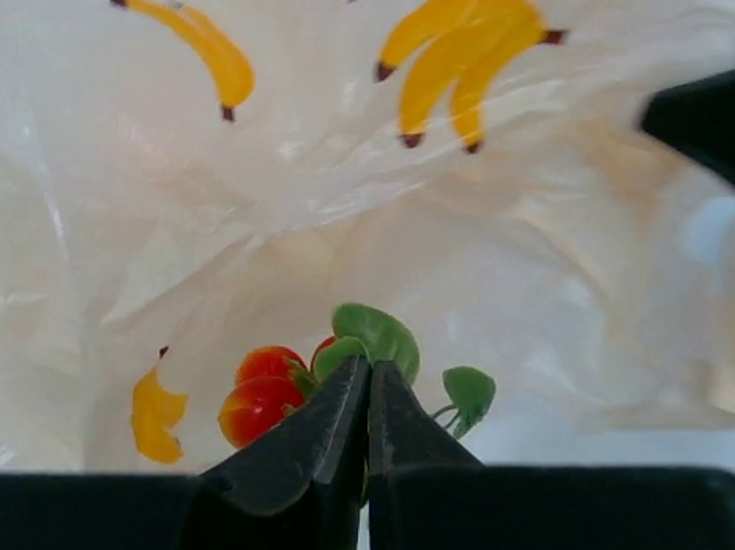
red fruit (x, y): (261,393)
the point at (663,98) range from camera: 18 centimetres
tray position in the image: not in view
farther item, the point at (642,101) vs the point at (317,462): the point at (642,101)
